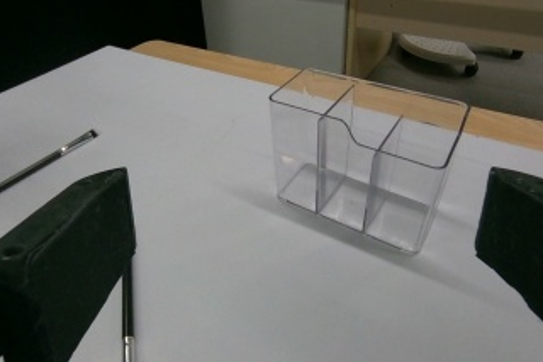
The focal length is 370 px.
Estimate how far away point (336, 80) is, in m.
0.292
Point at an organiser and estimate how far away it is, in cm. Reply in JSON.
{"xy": [389, 138], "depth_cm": 27.2}
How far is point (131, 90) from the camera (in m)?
0.515
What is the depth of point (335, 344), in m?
0.227
